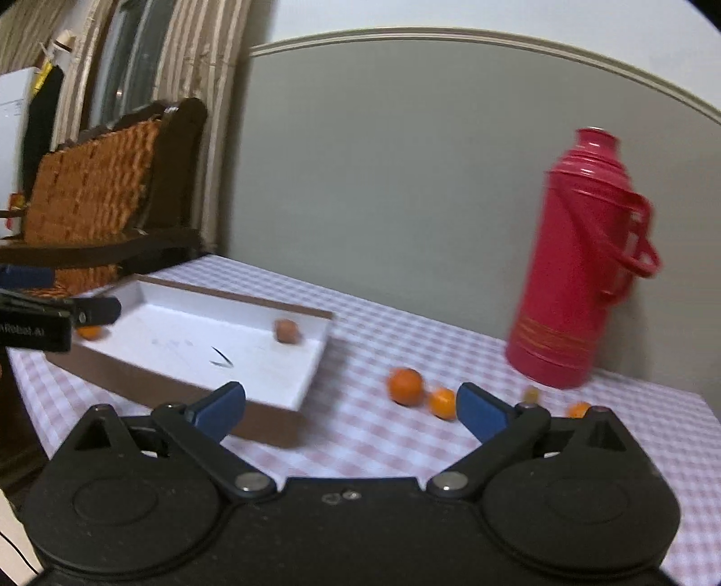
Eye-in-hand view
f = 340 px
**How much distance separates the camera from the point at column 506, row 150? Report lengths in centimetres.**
49.2 cm.

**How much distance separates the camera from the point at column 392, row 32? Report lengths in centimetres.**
50.7 cm.

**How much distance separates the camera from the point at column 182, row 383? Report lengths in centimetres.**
24.6 cm.

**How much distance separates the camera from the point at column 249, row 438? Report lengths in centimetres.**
26.0 cm.

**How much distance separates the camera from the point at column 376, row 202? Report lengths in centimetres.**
62.5 cm.

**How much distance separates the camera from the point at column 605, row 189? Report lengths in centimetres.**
31.8 cm.

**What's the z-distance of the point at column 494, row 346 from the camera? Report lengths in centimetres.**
51.0 cm.

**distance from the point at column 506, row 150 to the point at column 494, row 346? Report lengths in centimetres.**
33.6 cm.

